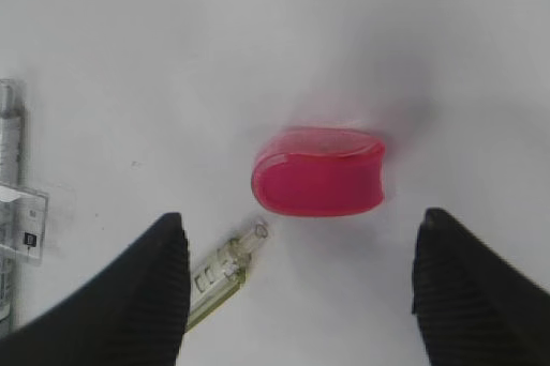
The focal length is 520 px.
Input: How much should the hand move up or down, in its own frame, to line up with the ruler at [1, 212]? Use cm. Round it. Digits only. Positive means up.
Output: -4
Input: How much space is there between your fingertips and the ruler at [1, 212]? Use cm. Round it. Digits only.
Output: 13
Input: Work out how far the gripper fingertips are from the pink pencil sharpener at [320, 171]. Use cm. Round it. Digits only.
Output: 3
